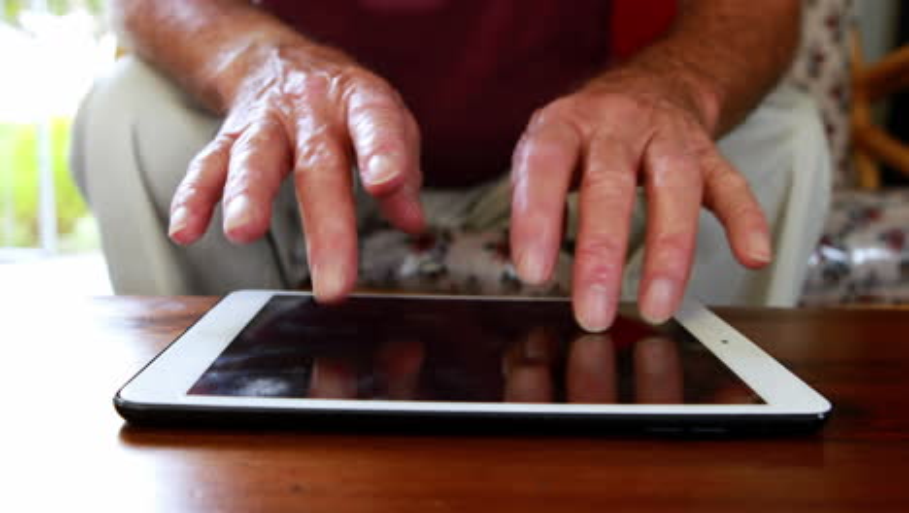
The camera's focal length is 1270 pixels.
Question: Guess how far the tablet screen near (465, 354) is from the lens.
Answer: 38.6 cm

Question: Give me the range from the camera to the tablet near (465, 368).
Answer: 37.0 cm

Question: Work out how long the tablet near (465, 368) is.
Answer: 19.9 cm

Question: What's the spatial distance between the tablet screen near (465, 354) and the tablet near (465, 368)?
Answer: 1.6 cm

